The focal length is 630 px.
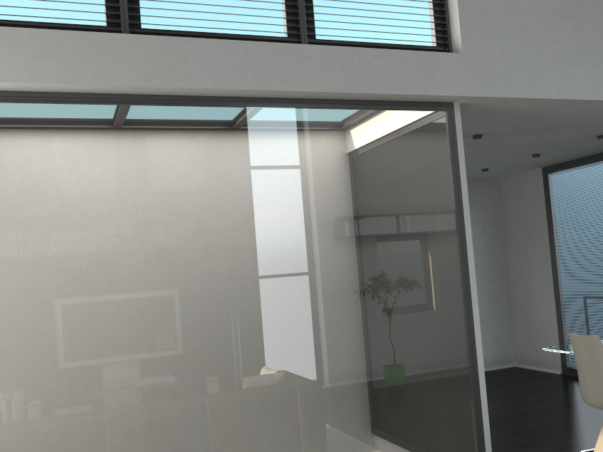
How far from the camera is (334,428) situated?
13.0 ft

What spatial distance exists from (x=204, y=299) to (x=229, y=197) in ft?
2.08

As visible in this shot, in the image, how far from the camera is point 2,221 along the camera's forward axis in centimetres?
339

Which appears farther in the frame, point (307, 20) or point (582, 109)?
point (582, 109)

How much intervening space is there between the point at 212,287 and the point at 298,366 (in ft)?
2.41

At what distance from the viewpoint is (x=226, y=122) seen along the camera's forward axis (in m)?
3.89

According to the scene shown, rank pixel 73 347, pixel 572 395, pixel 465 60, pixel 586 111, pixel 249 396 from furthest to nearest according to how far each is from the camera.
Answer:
pixel 572 395, pixel 586 111, pixel 465 60, pixel 249 396, pixel 73 347

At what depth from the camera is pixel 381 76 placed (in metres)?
4.14

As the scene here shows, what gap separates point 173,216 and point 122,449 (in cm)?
134

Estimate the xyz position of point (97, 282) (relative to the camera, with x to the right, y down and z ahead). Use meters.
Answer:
(-1.15, 0.32, 3.53)

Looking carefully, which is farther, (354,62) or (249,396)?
(354,62)

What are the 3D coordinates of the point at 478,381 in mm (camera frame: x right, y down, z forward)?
(1227, 1079, 4356)

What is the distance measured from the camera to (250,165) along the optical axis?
154 inches

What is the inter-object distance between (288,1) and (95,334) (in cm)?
240

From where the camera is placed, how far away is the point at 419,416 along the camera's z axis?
4.18m

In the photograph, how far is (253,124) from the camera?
156 inches

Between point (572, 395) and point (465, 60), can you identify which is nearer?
point (465, 60)

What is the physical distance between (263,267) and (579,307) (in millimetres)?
5458

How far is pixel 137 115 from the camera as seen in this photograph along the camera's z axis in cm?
370

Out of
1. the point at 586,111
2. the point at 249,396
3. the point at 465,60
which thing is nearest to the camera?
the point at 249,396

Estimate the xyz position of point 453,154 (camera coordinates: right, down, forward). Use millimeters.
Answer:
(1071, -505, 4458)

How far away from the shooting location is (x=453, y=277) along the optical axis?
14.3 feet

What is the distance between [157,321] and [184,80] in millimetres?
1399
